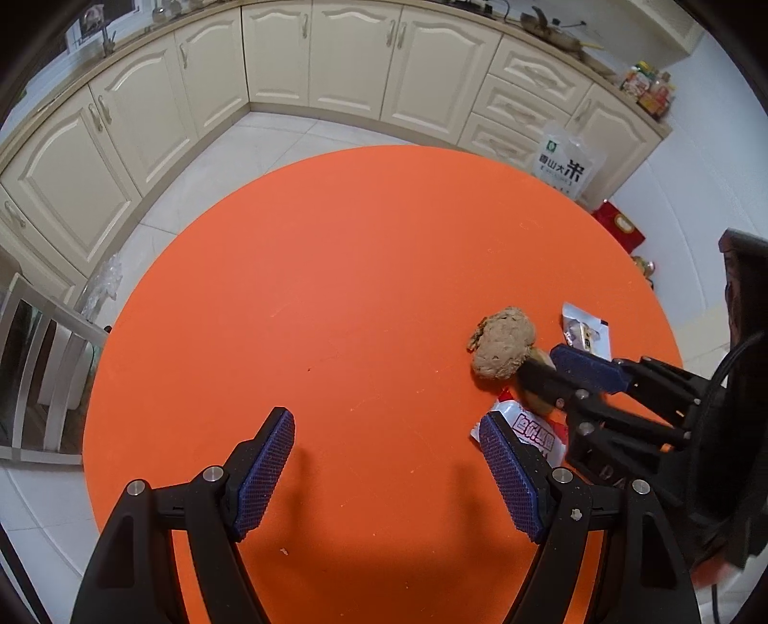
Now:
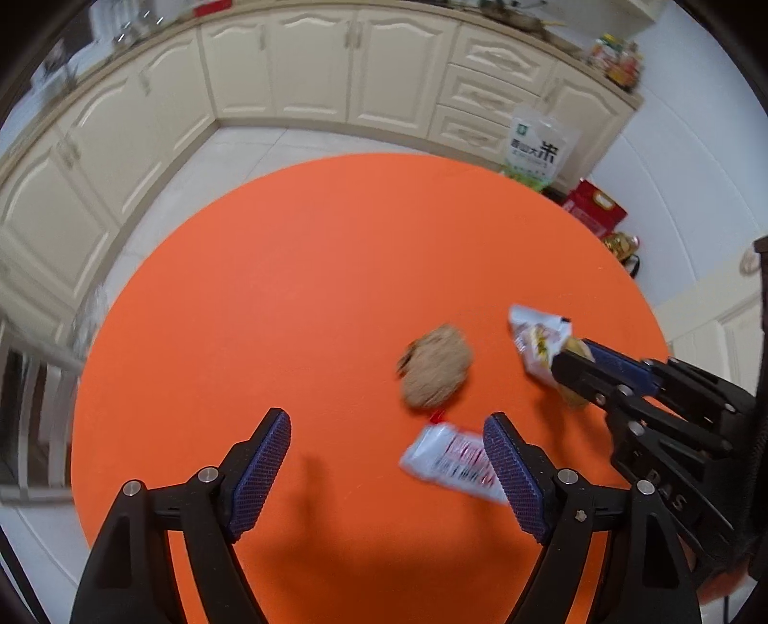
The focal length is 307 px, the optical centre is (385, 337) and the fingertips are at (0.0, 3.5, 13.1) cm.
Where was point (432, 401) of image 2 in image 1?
[501, 373]
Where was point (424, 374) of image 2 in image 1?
[494, 346]
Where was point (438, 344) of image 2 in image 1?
[505, 320]
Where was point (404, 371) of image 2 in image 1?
[477, 344]
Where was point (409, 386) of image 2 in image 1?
[481, 357]
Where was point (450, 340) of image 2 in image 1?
[514, 317]
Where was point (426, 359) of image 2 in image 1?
[496, 332]
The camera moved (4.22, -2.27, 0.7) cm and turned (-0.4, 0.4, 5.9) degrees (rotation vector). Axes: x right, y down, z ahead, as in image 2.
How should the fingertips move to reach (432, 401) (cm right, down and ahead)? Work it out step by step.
Same point in image 1: (501, 373)
Lens distortion: too large to triangulate
Depth by eye ≈ 16.5 cm
Right of the camera = (x - centre x) · depth / focal length = (432 - 385) · 16.5 / 307 = 2.5 cm
Down from the camera = (y - centre y) · depth / focal length = (401 - 337) · 16.5 / 307 = 3.4 cm
Offset = (right, down, depth) - fingertips = (2.5, 3.4, 16.5) - (0.0, 3.5, 13.1) = (2.5, -0.1, 3.4) cm
Is that point where the fingertips would close? no
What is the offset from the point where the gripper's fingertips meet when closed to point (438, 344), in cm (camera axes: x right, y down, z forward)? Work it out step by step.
Same point in image 1: (505, 320)
Lens distortion: too large to triangulate
Depth by eye ≈ 17.1 cm
Right of the camera = (x - centre x) · depth / focal length = (438 - 385) · 17.1 / 307 = 3.0 cm
Down from the camera = (y - centre y) · depth / focal length = (344 - 337) · 17.1 / 307 = 0.4 cm
Offset = (right, down, depth) - fingertips = (3.0, 0.4, 17.1) - (0.0, 3.5, 13.1) = (3.0, -3.1, 4.0) cm
Is that point where the fingertips would close? no
